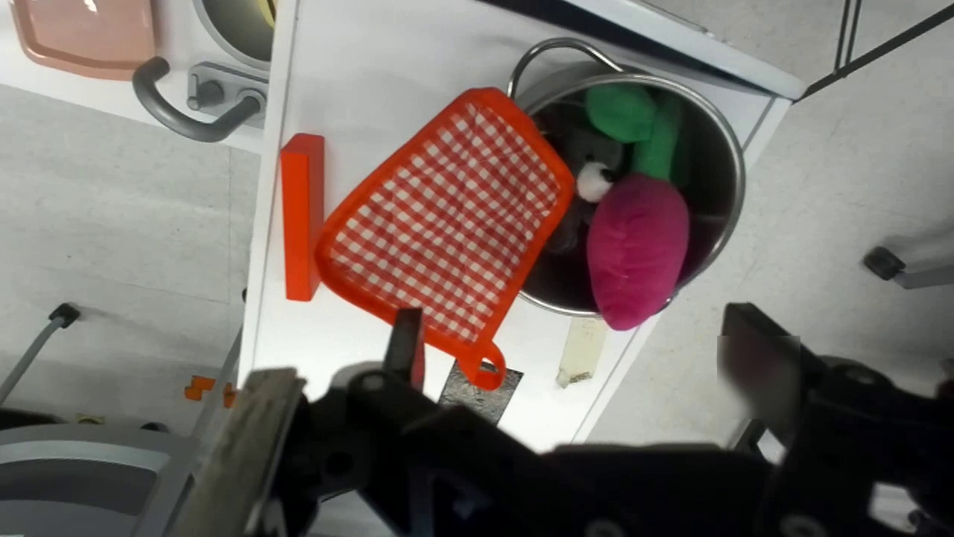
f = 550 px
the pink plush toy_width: 0.043 m.
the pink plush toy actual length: 0.072 m.
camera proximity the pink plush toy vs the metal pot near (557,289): The pink plush toy.
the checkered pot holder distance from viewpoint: 0.237 m.
